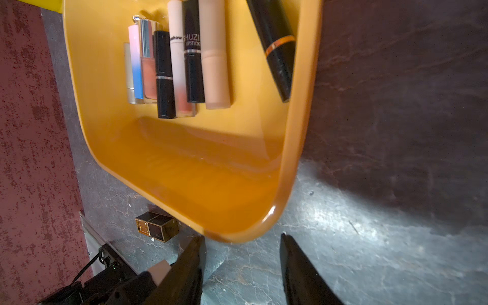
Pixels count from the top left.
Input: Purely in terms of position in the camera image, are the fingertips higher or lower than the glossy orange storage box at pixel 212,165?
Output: lower
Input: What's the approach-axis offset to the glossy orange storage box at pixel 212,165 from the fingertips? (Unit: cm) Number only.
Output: 8.5
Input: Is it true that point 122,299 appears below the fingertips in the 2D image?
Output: yes
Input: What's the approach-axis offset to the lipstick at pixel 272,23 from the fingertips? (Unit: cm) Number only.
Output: 6.2
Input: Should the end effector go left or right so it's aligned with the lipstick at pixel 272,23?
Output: right
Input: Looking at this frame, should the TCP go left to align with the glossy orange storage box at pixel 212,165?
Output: yes
